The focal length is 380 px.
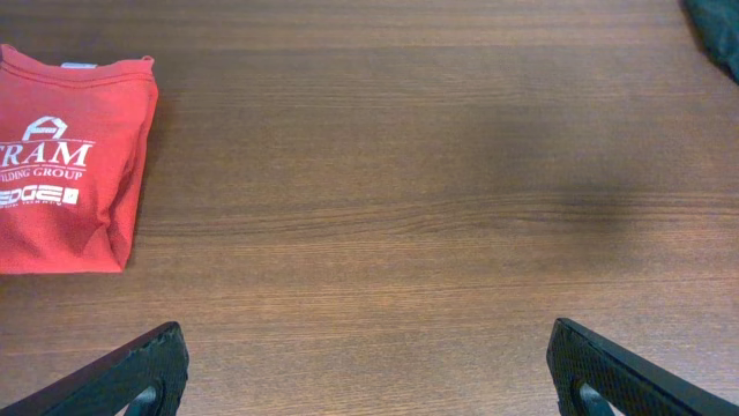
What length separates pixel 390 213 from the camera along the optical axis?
0.408 metres

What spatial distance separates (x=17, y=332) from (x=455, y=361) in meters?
0.403

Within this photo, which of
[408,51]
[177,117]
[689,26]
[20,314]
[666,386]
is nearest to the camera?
[666,386]

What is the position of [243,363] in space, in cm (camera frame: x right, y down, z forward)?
(-11.6, 14.1, 33.9)

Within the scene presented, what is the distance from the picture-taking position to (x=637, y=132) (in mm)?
471

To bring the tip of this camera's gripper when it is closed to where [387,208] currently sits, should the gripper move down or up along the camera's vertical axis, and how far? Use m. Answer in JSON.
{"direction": "up", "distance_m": 0.034}

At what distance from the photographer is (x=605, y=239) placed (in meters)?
0.406

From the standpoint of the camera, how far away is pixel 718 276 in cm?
39.5

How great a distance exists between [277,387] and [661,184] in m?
0.479

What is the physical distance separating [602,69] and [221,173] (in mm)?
521

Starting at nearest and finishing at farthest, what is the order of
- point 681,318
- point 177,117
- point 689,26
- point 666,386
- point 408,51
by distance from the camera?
point 666,386 < point 681,318 < point 177,117 < point 408,51 < point 689,26

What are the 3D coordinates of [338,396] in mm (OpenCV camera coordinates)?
(-28, 167, 331)

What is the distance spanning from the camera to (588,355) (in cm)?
7.9

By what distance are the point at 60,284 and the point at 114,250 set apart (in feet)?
0.201

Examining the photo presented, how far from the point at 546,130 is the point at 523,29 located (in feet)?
0.584

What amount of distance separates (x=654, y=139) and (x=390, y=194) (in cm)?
34.6

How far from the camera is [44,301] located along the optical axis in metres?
0.353

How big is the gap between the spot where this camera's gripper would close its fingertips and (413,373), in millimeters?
276

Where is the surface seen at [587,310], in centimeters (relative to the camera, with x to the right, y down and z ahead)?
(21.7, 10.2, 37.3)

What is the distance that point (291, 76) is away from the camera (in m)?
0.483

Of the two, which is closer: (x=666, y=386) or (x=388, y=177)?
(x=666, y=386)

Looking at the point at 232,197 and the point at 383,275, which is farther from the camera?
the point at 232,197

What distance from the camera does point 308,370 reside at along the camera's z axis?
0.339 m

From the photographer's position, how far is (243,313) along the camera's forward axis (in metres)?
0.357

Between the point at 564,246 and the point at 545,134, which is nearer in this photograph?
the point at 564,246

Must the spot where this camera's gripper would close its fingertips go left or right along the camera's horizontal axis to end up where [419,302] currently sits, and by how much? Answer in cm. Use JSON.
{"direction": "right", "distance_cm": 4.9}

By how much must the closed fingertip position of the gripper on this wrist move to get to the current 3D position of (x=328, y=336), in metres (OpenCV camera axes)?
(-0.039, 0.087, 0.257)
